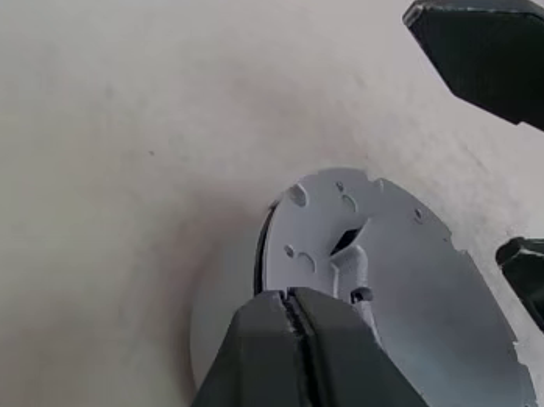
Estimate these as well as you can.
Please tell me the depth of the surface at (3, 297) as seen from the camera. About 11.4 centimetres from the camera.
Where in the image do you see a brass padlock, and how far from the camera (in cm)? I don't see any brass padlock in this image.
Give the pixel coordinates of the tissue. I can't find the tissue in this picture.
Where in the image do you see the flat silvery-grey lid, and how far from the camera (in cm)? (426, 329), 14.3 centimetres
